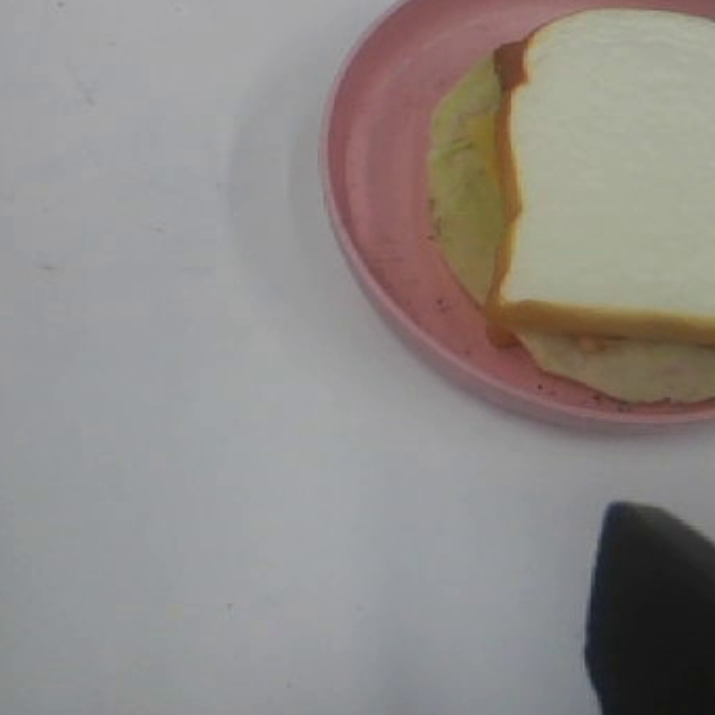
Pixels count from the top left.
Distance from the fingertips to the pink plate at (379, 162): 12.1 in.
